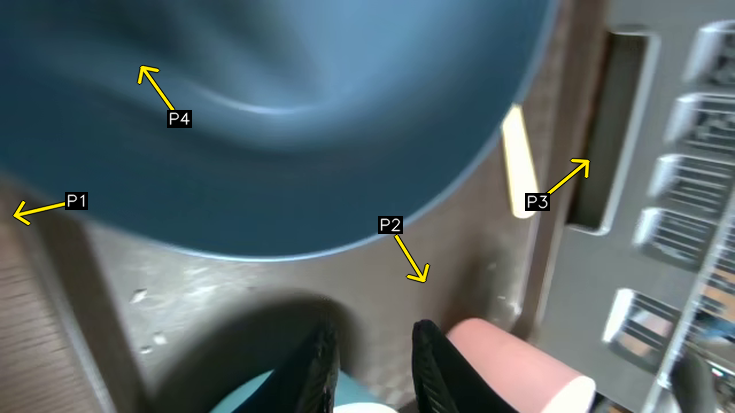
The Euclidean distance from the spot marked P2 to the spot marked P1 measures 7.8 inches.
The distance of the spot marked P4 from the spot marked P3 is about 12.3 inches.
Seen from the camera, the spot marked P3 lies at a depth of 11.9 inches.
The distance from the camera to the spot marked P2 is 9.5 inches.
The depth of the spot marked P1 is 4.6 inches.
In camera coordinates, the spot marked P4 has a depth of 4.7 inches.
